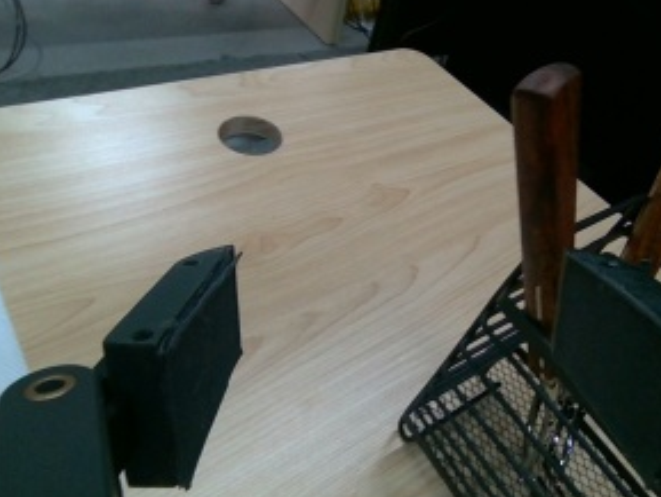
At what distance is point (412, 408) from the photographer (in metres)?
0.24

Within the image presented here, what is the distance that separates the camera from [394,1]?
138.1 cm

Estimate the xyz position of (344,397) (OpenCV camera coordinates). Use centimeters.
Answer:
(0.7, 7.8, 25.9)

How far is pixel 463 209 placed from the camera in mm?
378

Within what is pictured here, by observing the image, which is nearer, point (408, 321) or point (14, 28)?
point (408, 321)

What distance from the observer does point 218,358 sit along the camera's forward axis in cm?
9.0

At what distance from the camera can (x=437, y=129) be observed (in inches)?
17.54

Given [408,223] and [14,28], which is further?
[14,28]

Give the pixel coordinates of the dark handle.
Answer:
(545, 172)

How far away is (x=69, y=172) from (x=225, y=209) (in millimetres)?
102

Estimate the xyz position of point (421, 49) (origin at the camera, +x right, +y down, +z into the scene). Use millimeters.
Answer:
(278, -602, 1491)

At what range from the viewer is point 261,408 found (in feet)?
0.81

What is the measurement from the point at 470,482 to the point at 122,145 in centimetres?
30.7

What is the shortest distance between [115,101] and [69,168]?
8.1 centimetres

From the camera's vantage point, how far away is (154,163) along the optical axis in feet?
1.15

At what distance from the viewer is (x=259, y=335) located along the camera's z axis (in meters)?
0.28

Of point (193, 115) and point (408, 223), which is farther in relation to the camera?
point (193, 115)

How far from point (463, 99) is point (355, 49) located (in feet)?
5.14
